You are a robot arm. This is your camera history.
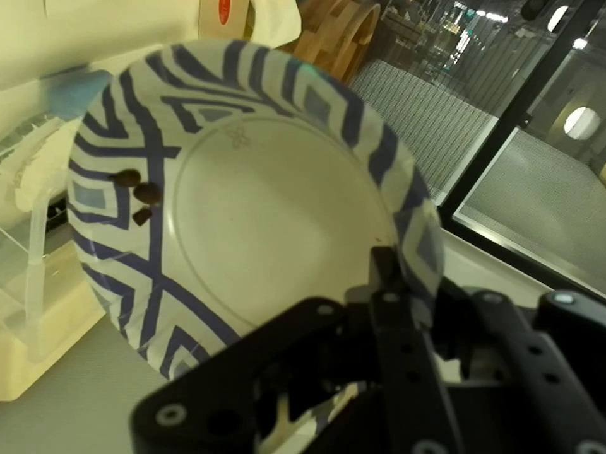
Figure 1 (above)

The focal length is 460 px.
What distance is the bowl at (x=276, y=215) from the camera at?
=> 192 mm
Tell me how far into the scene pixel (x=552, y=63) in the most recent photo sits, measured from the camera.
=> 997 mm
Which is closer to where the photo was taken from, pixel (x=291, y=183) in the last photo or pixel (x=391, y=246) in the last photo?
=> Pixel (x=391, y=246) in the last photo
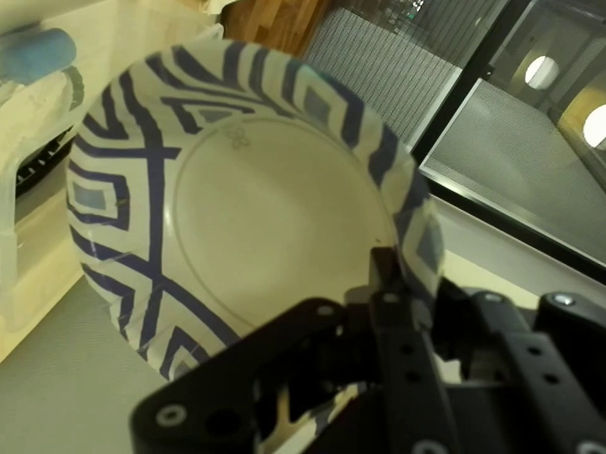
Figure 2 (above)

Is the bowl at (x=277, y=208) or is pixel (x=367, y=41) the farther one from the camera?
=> Pixel (x=367, y=41)
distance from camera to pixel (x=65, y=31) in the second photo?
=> 429 mm
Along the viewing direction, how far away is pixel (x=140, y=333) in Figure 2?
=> 207 mm
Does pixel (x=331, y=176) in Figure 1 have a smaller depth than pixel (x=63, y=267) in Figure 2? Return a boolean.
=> True
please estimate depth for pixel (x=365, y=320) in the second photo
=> 124 mm
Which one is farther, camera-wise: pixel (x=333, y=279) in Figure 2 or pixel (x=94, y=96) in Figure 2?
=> Pixel (x=94, y=96) in Figure 2
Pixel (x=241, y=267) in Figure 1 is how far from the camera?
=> 206 mm
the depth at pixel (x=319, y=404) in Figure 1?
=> 118 mm
